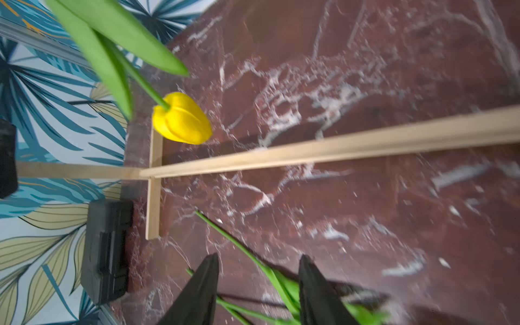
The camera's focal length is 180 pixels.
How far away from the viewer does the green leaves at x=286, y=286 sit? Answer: Its depth is about 0.214 metres.
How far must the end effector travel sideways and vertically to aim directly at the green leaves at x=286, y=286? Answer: Roughly 0.035 metres to the right and 0.131 metres down.
